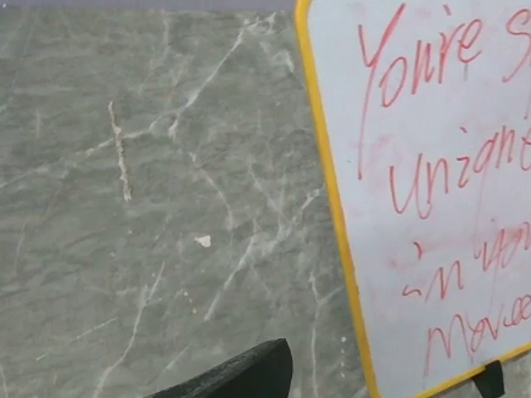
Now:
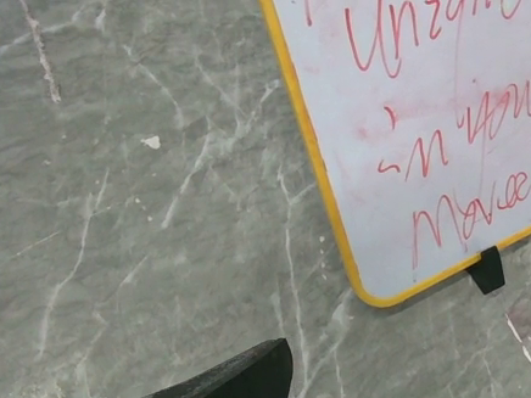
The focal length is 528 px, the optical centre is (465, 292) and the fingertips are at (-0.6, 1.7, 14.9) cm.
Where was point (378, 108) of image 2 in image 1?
[408, 243]
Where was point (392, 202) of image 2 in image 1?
[411, 320]
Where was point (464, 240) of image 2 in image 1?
[471, 352]
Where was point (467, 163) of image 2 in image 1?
[479, 288]
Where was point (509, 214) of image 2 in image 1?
[513, 331]
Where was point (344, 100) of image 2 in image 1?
[380, 237]
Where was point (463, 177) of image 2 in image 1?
[475, 299]
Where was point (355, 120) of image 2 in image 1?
[387, 253]
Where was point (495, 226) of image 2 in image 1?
[499, 341]
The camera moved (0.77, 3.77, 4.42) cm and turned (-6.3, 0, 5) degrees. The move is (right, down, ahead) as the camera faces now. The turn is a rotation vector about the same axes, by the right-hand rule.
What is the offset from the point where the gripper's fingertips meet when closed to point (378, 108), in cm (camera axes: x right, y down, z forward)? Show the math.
Match in image 1: (408, 243)
Lens distortion: small
With the camera's turn undone = (408, 243) rotated by (6.3, 0, -5) degrees = (400, 189)
Disparity in y = 189 - 108 = 81 px
Pixels from centre = 189 - 292 = -103 px
Depth = (focal length · move down - pixels from centre · move ahead) / disparity = (528 · 3.77 - (-103) · 4.42) / 81 = (1990.56 - (-455.26)) / 81 = 2445.82 / 81 = 30.2 cm
Right of the camera = (x - centre x) · depth / focal length = (378 - 465) · 30.2 / 528 = -5.0 cm
Down from the camera = (y - centre y) · depth / focal length = (108 - 292) · 30.2 / 528 = -10.5 cm
From the fingertips = (right, down, depth) - fingertips = (-5.0, -10.5, 30.2) - (-0.6, 1.7, 14.9) = (-4.4, -12.2, 15.3) cm
Between the fingers? no
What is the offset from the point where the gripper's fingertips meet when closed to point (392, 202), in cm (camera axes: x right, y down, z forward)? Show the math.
Match in image 1: (411, 320)
Lens distortion: small
With the camera's turn undone = (411, 320) rotated by (6.3, 0, -5) degrees = (411, 267)
Disparity in y = 267 - 202 = 65 px
Pixels from centre = 267 - 292 = -25 px
Depth = (focal length · move down - pixels from centre · move ahead) / disparity = (528 · 3.77 - (-25) · 4.42) / 65 = (1990.56 - (-110.5)) / 65 = 2101.06 / 65 = 32.3 cm
Right of the camera = (x - centre x) · depth / focal length = (392 - 465) · 32.3 / 528 = -4.5 cm
Down from the camera = (y - centre y) · depth / focal length = (202 - 292) · 32.3 / 528 = -5.5 cm
From the fingertips = (right, down, depth) - fingertips = (-4.5, -5.5, 32.3) - (-0.6, 1.7, 14.9) = (-3.9, -7.2, 17.4) cm
Between the fingers? no
